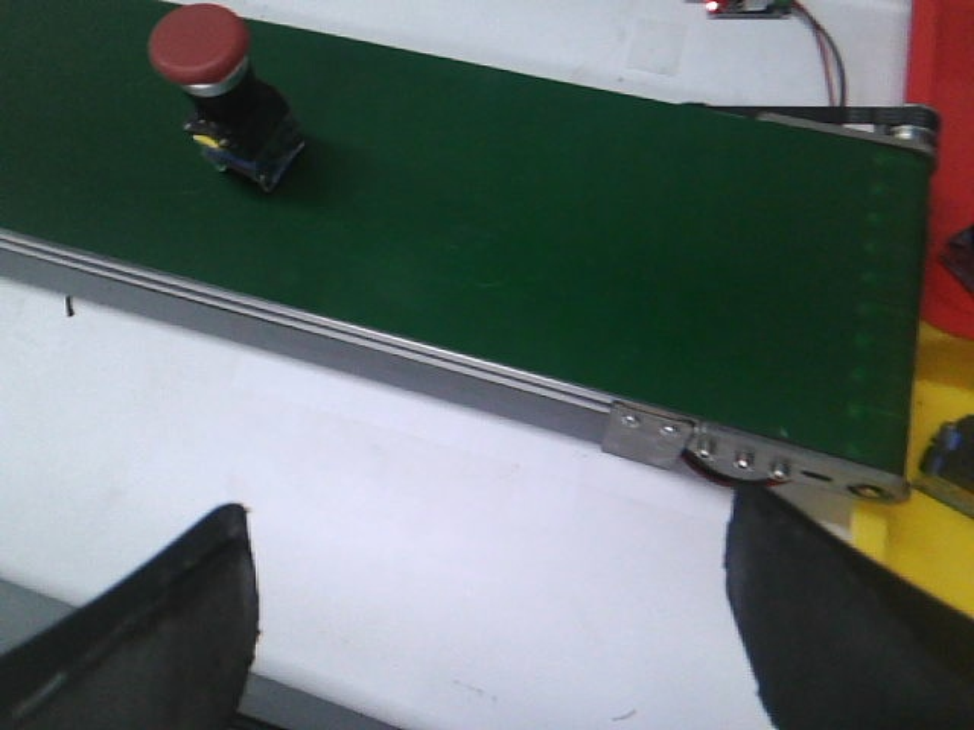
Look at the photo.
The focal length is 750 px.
Question: How far is the red button at (201, 41) displaced sideways from the gripper fingers?
Answer: 10.9 centimeters to the left.

Question: Is the target, the green conveyor belt at (697, 262), left or right of where the fingers are?
Answer: Right.

Question: Project the fingertip-to-green conveyor belt at (697, 262) vector onto the approach axis: how long is it?
Answer: 21.2 centimeters.

